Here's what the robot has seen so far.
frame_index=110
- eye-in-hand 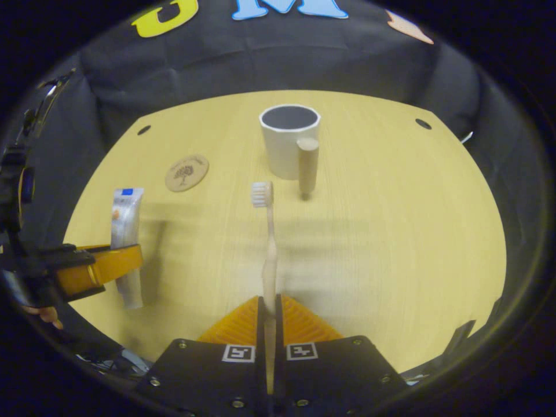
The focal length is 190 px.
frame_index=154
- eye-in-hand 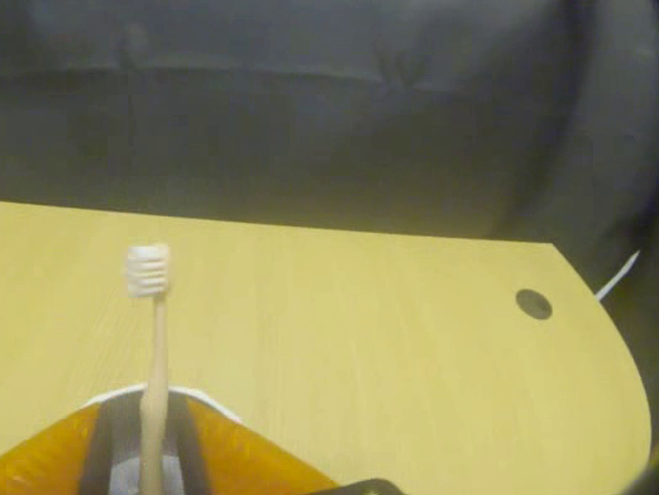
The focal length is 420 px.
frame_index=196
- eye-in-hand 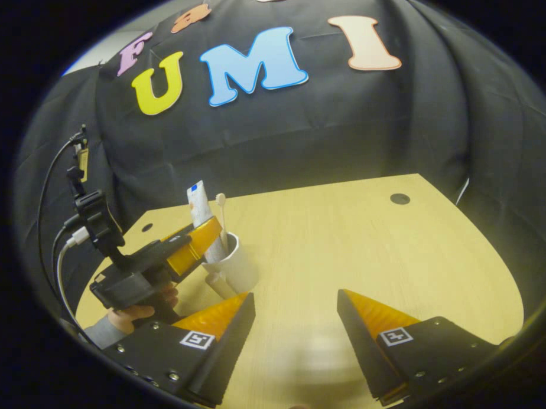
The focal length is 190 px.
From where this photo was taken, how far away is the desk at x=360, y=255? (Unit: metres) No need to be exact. 0.31 metres.
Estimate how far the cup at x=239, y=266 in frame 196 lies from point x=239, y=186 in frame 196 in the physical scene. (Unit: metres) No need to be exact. 0.47 metres.
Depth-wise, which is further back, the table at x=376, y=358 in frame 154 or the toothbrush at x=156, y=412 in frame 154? The table.
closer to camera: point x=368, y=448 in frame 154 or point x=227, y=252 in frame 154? Point x=368, y=448 in frame 154.
